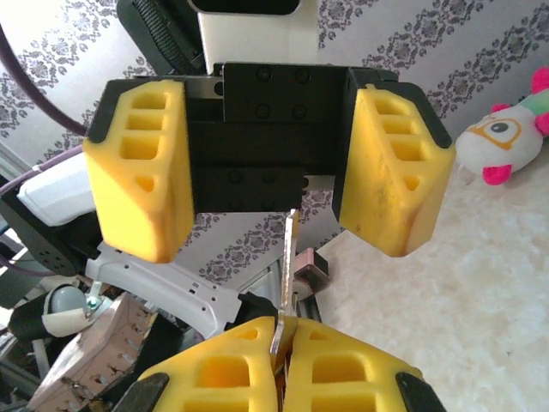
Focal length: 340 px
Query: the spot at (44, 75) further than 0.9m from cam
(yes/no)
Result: no
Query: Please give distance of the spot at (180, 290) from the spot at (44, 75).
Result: about 0.497m
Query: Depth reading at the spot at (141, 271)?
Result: about 0.421m
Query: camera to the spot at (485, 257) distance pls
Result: about 0.438m
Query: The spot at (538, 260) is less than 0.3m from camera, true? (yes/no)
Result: no
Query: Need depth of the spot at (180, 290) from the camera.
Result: about 0.429m
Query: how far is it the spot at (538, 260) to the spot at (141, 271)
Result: about 0.476m
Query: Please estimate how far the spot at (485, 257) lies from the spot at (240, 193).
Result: about 0.408m
